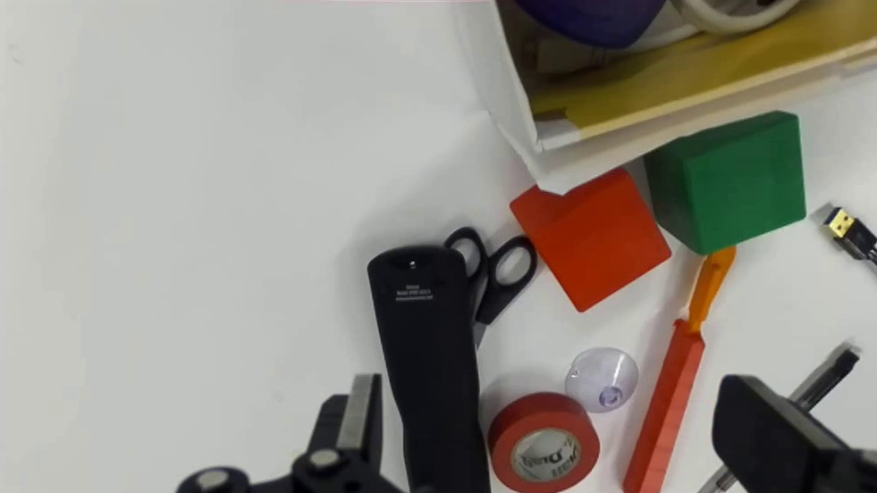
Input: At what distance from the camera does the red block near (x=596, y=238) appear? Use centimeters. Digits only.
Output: 27.4
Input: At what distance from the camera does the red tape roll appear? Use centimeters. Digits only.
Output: 35.6
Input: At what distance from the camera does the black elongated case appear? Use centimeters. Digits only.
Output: 32.0
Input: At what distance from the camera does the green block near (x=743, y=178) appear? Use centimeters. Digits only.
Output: 26.4
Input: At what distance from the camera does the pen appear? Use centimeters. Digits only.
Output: 37.5
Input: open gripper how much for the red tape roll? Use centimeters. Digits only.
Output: 6.5
